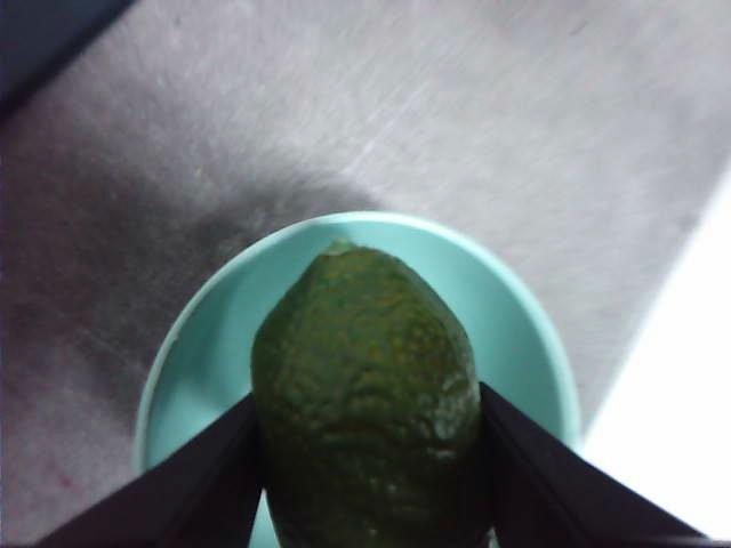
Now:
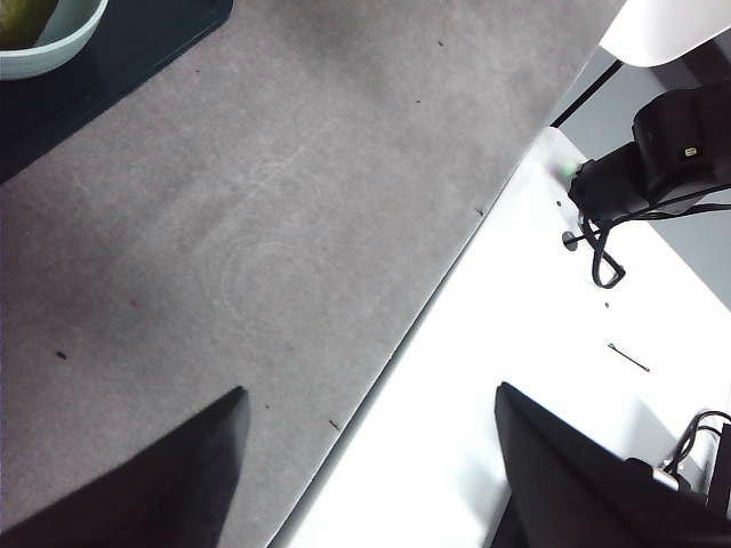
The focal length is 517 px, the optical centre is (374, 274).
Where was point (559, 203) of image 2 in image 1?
out of view
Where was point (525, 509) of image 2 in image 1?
on the gripper
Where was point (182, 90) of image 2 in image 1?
[150, 61]
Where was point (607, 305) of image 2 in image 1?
out of view
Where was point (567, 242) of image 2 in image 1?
out of view
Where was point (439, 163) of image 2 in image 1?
[616, 141]
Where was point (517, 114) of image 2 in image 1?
out of view
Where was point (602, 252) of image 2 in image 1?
out of view
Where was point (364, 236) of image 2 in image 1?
hidden
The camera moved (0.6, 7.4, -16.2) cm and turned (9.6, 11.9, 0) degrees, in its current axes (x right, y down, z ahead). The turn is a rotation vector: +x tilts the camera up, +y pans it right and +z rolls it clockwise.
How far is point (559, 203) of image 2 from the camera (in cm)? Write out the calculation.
Same point in image 1: out of view, so can't triangulate
Depth by eye ≈ 49.2 cm
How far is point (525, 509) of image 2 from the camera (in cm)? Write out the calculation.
Same point in image 1: it moves with the camera, so can't triangulate
Depth by eye ≈ 10.3 cm
